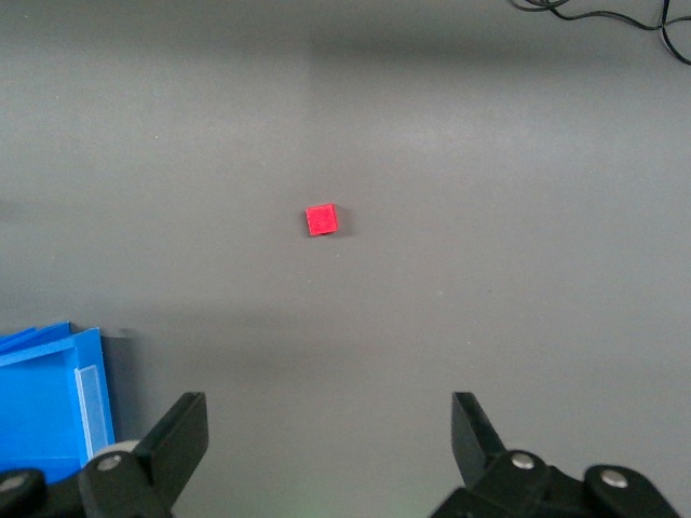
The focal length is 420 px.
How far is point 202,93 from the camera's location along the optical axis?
0.569 meters

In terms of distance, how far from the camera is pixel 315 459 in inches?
25.73

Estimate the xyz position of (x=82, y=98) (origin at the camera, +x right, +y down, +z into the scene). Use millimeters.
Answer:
(-371, -226, 578)

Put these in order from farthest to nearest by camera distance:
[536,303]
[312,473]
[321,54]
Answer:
[312,473], [536,303], [321,54]

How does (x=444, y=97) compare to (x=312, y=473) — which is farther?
(x=312, y=473)

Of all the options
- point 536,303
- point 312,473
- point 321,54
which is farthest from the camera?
point 312,473

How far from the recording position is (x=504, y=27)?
54.0cm

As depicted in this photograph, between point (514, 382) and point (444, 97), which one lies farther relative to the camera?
point (514, 382)

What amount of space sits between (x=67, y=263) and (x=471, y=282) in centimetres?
59.5

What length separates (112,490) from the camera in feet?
0.306

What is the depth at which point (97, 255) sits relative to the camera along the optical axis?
0.614m

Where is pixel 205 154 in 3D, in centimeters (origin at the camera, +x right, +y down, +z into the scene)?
(-20.0, -14.8, 58.3)

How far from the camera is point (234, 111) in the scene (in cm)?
57.1

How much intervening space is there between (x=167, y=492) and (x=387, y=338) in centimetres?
50.8

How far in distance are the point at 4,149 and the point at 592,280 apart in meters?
0.859

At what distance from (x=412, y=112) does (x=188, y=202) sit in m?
0.338

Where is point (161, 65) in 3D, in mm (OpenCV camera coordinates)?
(-255, -267, 565)

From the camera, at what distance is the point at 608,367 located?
23.97 inches

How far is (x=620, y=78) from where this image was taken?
1.785ft

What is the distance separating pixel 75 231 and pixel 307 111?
38.3 cm

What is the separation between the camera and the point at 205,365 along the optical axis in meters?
0.635

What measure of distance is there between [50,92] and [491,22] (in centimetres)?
60.9

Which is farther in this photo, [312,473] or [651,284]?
[312,473]
